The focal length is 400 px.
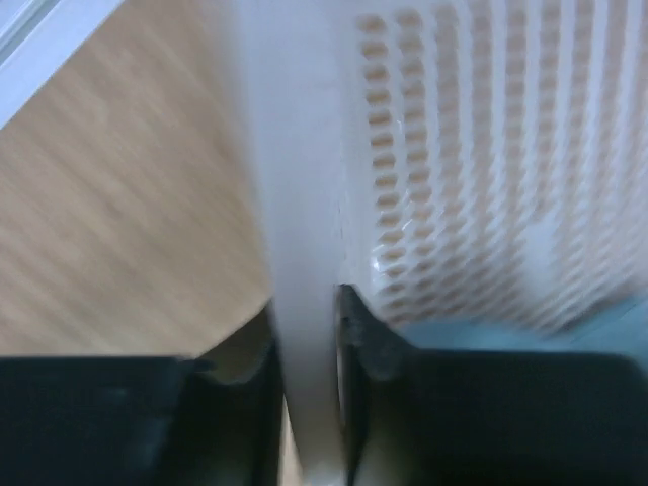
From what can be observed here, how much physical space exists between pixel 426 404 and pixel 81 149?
199 millimetres

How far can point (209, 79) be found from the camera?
0.178 m

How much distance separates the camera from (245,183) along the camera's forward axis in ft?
0.640

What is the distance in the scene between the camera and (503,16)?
0.169 m

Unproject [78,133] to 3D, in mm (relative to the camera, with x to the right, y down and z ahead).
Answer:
(-115, -52, 183)

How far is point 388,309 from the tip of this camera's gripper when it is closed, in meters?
0.076

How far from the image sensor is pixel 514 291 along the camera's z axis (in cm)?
22.1

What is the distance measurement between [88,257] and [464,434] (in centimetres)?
21.4

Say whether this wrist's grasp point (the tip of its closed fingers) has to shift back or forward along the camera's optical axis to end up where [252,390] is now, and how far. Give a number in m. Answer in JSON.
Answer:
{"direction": "back", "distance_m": 0.079}

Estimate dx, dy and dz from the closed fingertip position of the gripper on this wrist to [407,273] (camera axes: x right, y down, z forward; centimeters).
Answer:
(4.7, -0.3, 5.9)

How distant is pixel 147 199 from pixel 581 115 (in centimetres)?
21.5

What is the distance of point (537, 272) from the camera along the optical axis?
21.8cm

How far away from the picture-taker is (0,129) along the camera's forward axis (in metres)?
0.180

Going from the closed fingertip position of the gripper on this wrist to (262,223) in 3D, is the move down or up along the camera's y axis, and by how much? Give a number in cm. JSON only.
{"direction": "up", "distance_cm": 2.9}

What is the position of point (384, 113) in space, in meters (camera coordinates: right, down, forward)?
(0.026, -0.058, 0.176)

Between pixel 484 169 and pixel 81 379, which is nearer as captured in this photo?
pixel 81 379

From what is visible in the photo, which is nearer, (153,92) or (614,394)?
(614,394)

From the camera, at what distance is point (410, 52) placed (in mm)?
168

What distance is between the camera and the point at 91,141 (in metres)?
0.184

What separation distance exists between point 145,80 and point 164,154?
1.30 inches

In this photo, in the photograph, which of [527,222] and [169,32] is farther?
[527,222]

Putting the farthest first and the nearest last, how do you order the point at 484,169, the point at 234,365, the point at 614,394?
the point at 484,169, the point at 234,365, the point at 614,394

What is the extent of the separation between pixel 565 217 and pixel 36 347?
0.972 feet

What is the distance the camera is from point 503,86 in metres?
0.179

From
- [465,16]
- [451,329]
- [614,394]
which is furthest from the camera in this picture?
[451,329]

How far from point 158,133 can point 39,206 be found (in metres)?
0.071

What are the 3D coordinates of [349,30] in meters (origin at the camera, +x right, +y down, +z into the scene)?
(0.010, -0.089, 0.163)
